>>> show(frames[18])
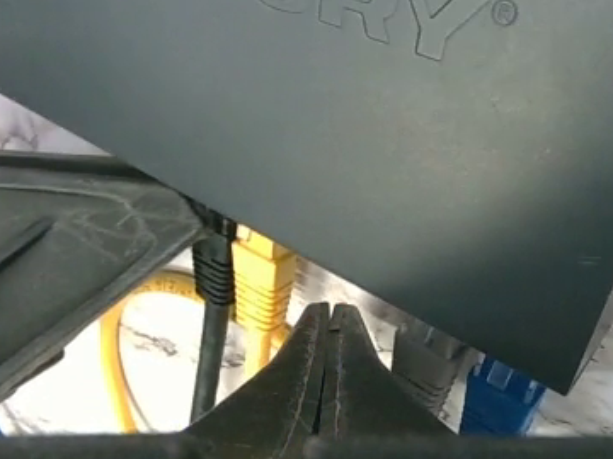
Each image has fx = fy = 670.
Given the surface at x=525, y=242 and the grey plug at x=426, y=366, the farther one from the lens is the grey plug at x=426, y=366.
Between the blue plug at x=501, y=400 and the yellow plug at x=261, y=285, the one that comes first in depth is the blue plug.
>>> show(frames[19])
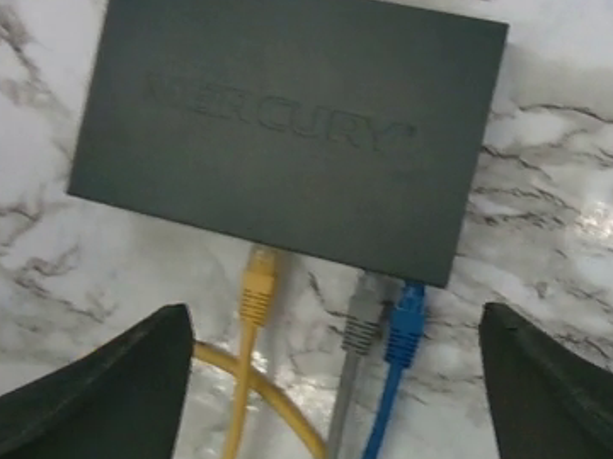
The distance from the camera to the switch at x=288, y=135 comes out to twenty-five centimetres.
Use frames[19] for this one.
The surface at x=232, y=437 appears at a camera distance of twenty-seven centimetres.
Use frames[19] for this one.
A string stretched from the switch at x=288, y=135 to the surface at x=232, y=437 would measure twelve centimetres.
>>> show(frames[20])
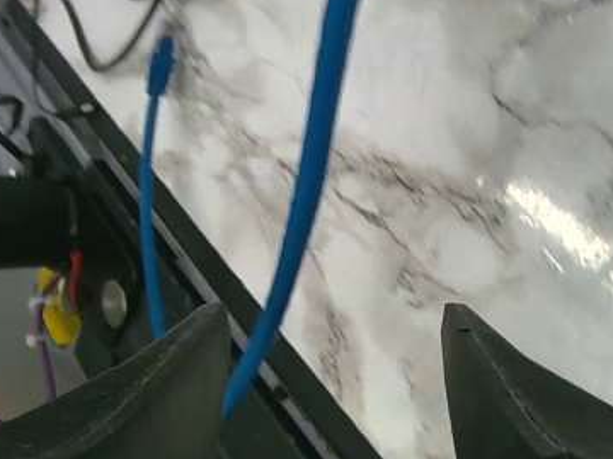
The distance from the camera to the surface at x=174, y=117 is thirty-nine centimetres.
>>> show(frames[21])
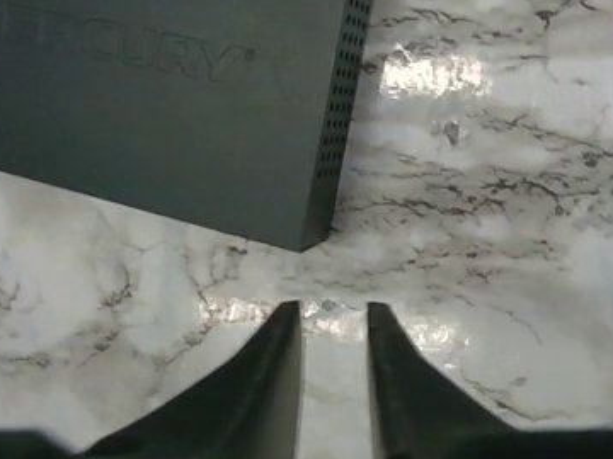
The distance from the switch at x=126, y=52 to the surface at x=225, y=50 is three centimetres.
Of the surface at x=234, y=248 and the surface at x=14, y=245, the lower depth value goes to the surface at x=234, y=248.
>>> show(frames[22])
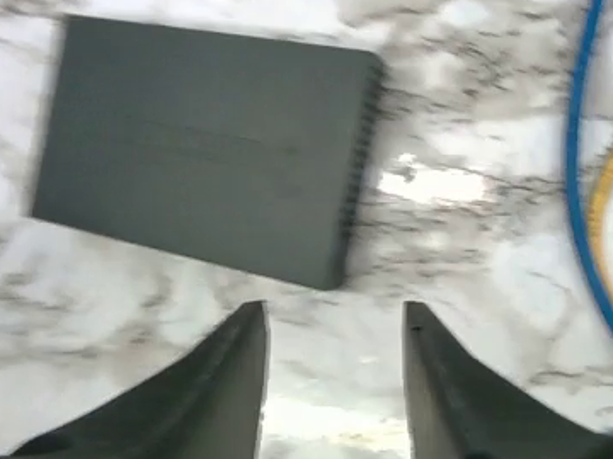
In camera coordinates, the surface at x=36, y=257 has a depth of thirty-six centimetres.
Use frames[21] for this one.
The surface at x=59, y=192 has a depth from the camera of twenty-six centimetres.
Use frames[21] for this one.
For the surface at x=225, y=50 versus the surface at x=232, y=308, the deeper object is the surface at x=232, y=308.
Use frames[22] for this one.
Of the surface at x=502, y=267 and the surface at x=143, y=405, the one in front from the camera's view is the surface at x=143, y=405.
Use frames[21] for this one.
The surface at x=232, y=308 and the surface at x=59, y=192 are eight centimetres apart.
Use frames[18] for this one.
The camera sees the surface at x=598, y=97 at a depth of eight centimetres.
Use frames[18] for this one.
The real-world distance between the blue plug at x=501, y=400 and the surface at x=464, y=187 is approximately five centimetres.
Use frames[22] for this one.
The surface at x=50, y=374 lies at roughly thirty-six centimetres from the camera.
